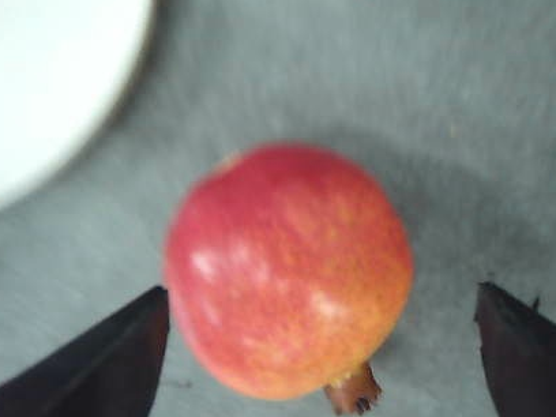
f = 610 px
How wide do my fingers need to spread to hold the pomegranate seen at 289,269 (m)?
0.073 m
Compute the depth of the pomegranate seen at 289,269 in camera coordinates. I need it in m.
0.163 m
